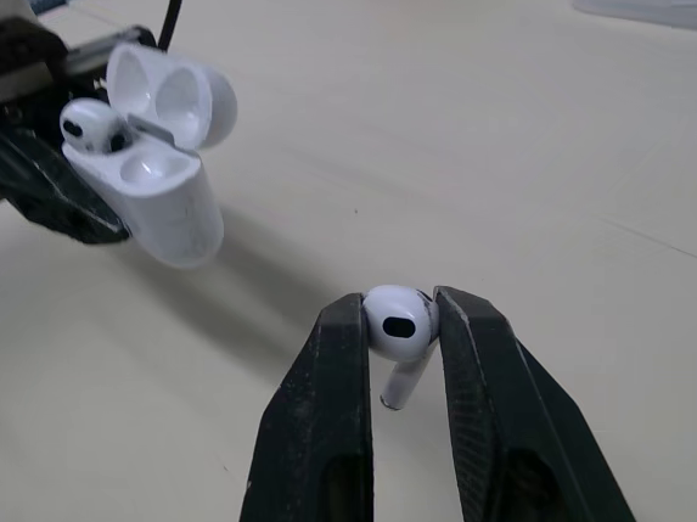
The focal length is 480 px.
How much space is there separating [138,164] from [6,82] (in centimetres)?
6.4

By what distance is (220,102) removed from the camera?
0.12 m

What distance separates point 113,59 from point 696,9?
45.6 centimetres

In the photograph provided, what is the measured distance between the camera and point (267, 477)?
0.06m

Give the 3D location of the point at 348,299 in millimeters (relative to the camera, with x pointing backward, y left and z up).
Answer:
(-93, 0, -7)

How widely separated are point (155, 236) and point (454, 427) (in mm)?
94

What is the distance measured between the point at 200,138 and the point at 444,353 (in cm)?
8.4

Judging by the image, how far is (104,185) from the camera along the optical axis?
5.09 inches

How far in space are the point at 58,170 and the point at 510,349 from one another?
0.437 feet

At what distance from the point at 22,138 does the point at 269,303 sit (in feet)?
0.46

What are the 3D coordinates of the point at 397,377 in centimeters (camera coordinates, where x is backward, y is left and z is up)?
(-10.7, -1.1, -2.6)

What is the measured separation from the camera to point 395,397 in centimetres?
11.2

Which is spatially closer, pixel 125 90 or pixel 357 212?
pixel 125 90

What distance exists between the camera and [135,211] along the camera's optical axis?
0.13 metres

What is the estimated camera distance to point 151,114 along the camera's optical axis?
133 millimetres

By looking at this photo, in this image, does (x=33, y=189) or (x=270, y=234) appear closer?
(x=33, y=189)

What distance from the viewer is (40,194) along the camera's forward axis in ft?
0.45

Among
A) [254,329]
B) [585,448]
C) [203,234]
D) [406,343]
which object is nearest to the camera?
[585,448]

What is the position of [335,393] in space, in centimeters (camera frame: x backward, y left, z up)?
(-6.6, 0.2, -1.8)

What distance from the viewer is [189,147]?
0.425 ft

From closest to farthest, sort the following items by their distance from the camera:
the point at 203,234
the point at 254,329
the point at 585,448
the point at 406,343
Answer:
the point at 585,448, the point at 406,343, the point at 203,234, the point at 254,329

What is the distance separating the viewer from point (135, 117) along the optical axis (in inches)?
5.41

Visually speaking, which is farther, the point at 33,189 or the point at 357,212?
the point at 357,212
